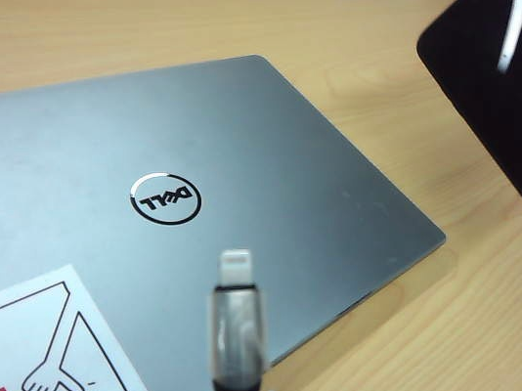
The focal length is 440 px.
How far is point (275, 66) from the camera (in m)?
0.428
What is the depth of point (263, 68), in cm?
38.0
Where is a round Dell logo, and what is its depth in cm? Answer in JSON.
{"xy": [165, 198], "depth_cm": 26.1}
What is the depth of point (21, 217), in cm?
22.5
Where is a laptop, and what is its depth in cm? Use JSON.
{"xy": [113, 185], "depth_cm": 25.6}
